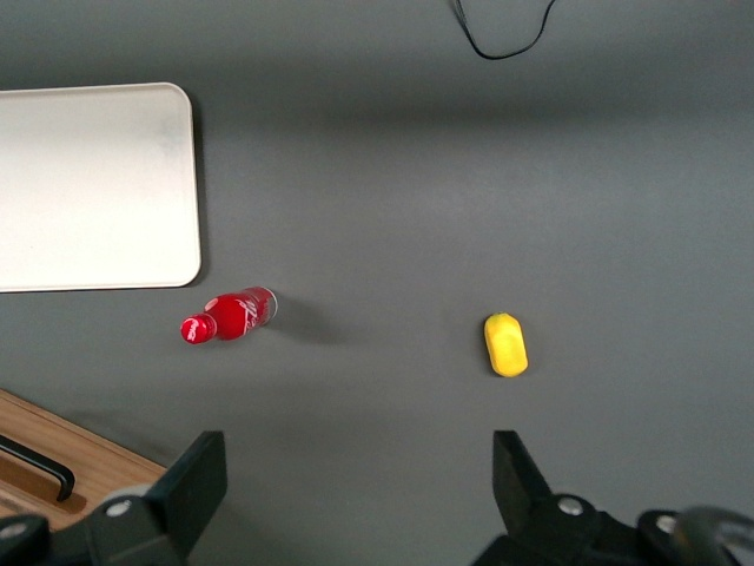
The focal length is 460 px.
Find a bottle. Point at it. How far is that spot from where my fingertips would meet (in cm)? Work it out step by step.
Where the fingertips would meet: at (354, 439), depth ≈ 15.5 cm
Bottle: at (231, 315), depth ≈ 48.1 cm
Forward = object depth - fingertip depth = 48.1 - 15.5 = 32.6 cm
Right of the fingertips ≈ -15.0 cm
Down from the fingertips ≈ -1.9 cm
Distance = √(forward² + right² + down²) = √(32.6² + (-15.0)² + (-1.9)²) = 35.9 cm
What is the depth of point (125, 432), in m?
0.636
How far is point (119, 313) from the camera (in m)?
0.623
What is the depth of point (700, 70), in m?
0.565
